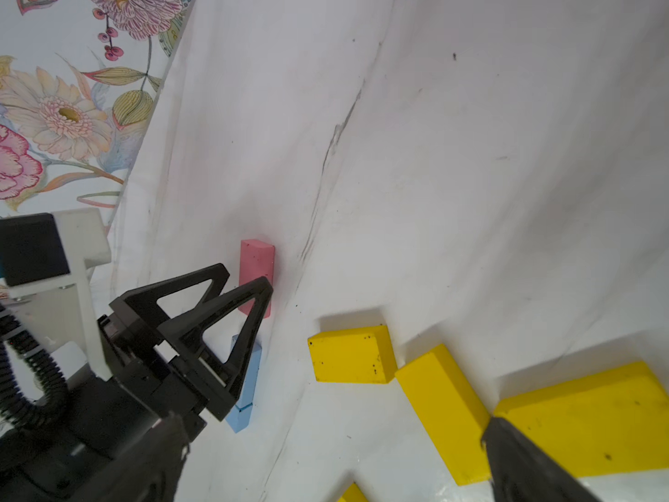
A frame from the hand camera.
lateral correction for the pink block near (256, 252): left
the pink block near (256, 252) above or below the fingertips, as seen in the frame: above
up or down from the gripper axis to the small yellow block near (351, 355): down
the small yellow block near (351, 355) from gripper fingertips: 10.5 cm
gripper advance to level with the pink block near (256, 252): 17.4 cm
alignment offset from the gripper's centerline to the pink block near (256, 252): left: 6.4 cm, down: 2.0 cm
